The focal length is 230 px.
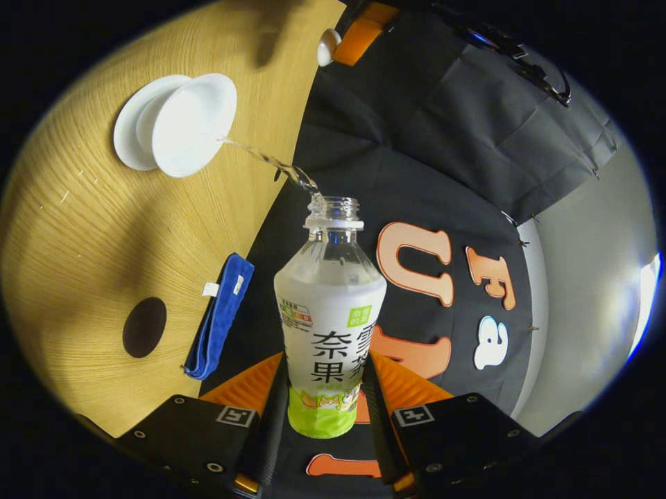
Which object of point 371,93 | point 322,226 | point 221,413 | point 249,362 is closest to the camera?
point 221,413

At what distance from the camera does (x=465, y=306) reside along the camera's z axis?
2.120 feet

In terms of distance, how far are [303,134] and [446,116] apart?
2.037 feet

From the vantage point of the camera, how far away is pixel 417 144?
2.550 ft

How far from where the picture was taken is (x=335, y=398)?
10.1 centimetres

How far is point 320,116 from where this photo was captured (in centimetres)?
74.6

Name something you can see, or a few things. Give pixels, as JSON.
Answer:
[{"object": "teacup", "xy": [193, 125]}, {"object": "clear water bottle", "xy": [329, 312]}]

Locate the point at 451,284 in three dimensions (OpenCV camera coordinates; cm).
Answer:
(40.2, 13.0, 66.8)

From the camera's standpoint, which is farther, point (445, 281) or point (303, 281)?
point (445, 281)

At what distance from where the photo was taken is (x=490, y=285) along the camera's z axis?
2.413ft

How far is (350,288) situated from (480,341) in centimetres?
80.9

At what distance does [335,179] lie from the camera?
735 mm

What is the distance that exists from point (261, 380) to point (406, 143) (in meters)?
0.95

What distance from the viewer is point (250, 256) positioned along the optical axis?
0.58m

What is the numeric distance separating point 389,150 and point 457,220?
398 millimetres

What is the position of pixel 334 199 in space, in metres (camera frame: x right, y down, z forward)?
(0.001, -0.027, 0.101)

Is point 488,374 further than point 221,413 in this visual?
Yes

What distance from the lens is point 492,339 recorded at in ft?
2.04
